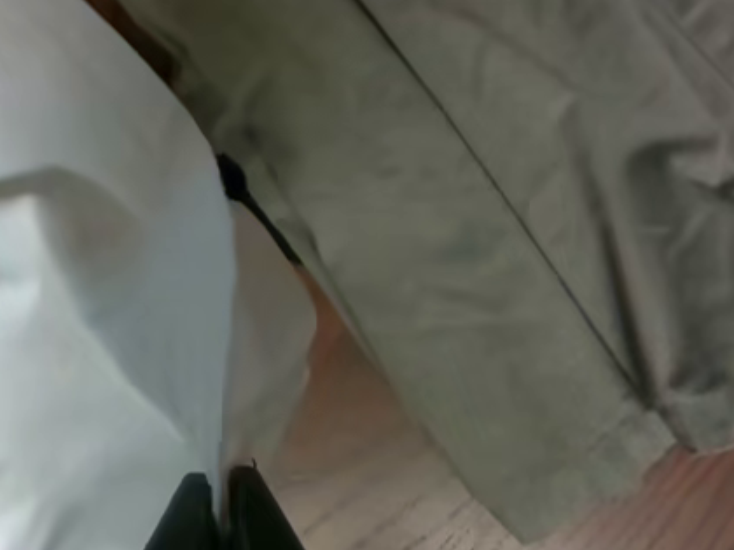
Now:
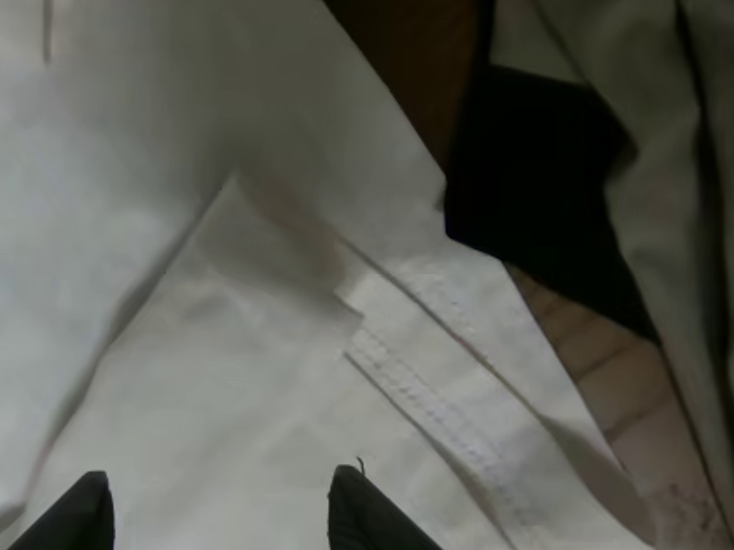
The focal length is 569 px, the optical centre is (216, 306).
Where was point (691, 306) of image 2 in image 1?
[303, 240]
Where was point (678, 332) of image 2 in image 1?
[305, 254]
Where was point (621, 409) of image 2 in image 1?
[301, 303]
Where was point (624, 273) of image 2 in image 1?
[277, 233]
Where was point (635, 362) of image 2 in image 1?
[299, 277]
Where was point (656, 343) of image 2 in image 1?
[304, 265]
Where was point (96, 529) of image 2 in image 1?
on the gripper
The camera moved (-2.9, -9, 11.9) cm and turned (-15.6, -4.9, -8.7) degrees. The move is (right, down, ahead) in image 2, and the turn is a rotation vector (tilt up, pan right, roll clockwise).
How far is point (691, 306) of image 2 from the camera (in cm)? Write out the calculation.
Same point in image 1: (303, 240)
Lens distortion: small
Without the rotation = (303, 240) rotated by (15.6, 4.9, 8.7) degrees = (384, 91)
Disparity in x = 384 - 691 = -307 px
Pixels from centre = 384 - 216 = 168 px
Depth = (focal length * move right - pixels from centre * move ahead) / disparity = (569 * (-2.9) - 168 * 11.9) / (-307) = (-1650.1 - 1999.2) / (-307) = -3649.3 / (-307) = 11.9 cm
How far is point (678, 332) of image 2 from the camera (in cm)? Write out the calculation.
Same point in image 1: (305, 254)
Lens distortion: small
Without the rotation = (305, 254) rotated by (15.6, 4.9, 8.7) degrees = (383, 107)
Disparity in x = 383 - 678 = -295 px
Pixels from centre = 383 - 216 = 167 px
Depth = (focal length * move right - pixels from centre * move ahead) / disparity = (569 * (-2.9) - 167 * 11.9) / (-295) = (-1650.1 - 1987.3) / (-295) = -3637.4 / (-295) = 12.3 cm
